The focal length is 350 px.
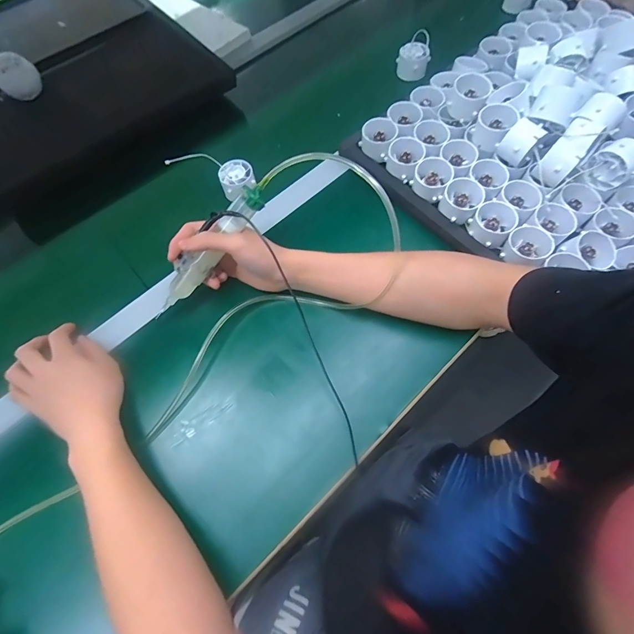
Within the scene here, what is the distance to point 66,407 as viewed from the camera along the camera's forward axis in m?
0.367

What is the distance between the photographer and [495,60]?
542mm

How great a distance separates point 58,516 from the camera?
440 millimetres

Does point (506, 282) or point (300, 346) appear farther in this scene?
point (300, 346)

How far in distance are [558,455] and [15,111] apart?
90.5cm

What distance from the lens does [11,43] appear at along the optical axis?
692mm

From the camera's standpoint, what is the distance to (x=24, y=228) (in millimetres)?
577

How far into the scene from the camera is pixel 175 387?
41.1 cm

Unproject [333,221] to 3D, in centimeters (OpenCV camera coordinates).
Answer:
(2.2, -12.6, 45.8)

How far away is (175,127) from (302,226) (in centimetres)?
39.8

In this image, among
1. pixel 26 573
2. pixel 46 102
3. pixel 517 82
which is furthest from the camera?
pixel 46 102

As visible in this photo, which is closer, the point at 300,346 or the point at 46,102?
the point at 300,346

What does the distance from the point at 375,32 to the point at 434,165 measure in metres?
0.299

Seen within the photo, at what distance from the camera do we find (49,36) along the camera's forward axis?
2.251ft

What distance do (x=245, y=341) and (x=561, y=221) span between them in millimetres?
426

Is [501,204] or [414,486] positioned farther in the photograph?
[414,486]

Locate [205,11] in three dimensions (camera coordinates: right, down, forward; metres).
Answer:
(-0.219, -0.600, 0.677)

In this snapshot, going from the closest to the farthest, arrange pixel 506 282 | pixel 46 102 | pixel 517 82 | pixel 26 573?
pixel 506 282, pixel 26 573, pixel 517 82, pixel 46 102

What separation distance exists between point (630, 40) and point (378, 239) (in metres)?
0.417

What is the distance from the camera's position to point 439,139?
495 millimetres

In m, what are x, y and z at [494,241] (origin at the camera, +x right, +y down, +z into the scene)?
(0.226, -0.096, 0.440)

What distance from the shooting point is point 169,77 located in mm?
622

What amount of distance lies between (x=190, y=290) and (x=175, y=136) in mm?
435
